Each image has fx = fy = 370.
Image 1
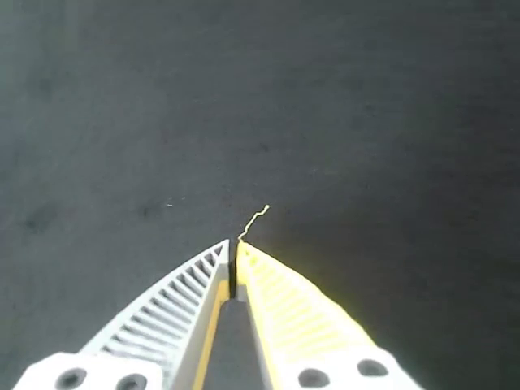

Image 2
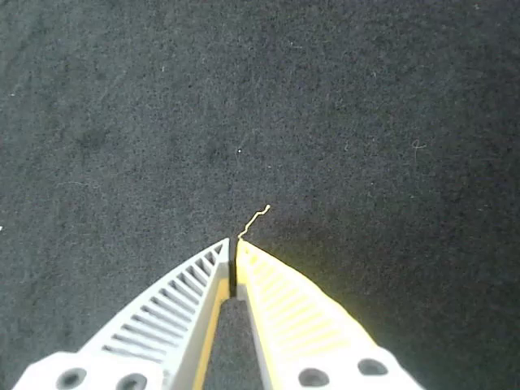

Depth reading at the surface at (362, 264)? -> 5.5 inches
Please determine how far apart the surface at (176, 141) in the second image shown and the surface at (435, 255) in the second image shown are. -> 4.4 inches
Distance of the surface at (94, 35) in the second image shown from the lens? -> 7.1 inches
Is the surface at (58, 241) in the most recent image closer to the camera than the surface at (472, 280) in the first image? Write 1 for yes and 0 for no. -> 0
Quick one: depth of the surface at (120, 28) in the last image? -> 7.0 inches
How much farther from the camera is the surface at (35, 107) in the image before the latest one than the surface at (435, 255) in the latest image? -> 2.8 inches
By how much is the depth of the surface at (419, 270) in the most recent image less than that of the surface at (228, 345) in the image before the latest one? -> 0.9 inches
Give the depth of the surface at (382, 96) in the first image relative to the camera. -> 6.3 inches
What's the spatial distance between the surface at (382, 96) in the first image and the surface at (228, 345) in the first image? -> 4.9 inches
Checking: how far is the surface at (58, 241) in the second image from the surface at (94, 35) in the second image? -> 3.9 inches
